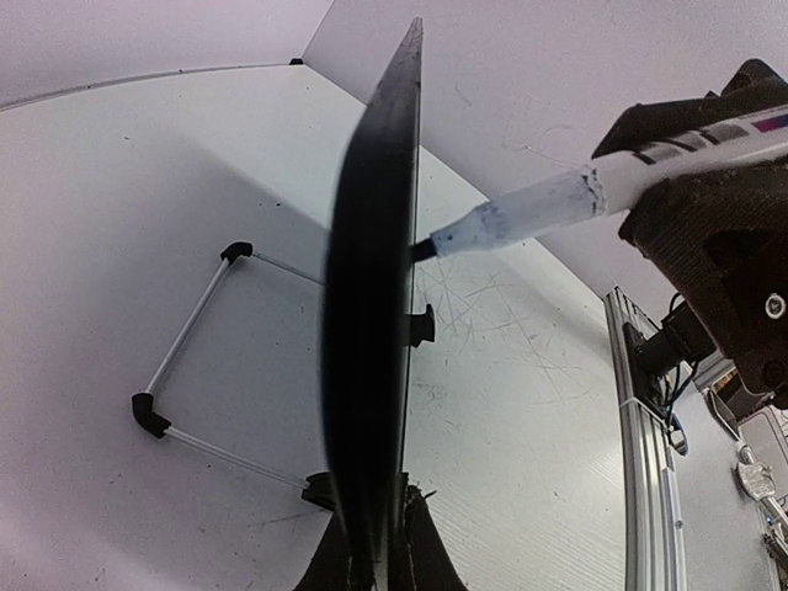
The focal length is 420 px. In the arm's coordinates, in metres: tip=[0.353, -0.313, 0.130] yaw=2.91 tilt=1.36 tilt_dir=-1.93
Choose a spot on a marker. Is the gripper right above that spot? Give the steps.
Marker: pixel (554, 200)
Going straight down, the gripper lands at: (254, 571)
Offset right in the image ≈ -0.011 m, ignoring height (the point only appears right of the landing spot because of the viewpoint)
Offset up in the image ≈ 0.018 m
Image right, in the arm's axes = (cos(yaw), sin(yaw)) = (cos(2.91), sin(2.91)) = (-0.973, 0.230)
Image up, in the arm's axes = (-sin(yaw), cos(yaw)) = (-0.230, -0.973)
Move = offset right × image right + offset up × image up = -0.011 × (-0.973, 0.230) + 0.018 × (-0.230, -0.973) = (0.007, -0.020) m
Goal = tip + move = (0.353, -0.313) + (0.007, -0.020) = (0.360, -0.333) m
Distance to move = √(0.007² + (-0.020)²) = 0.021 m
Lined up (within 0.02 m)? 0.021 ≥ 0.02, so no
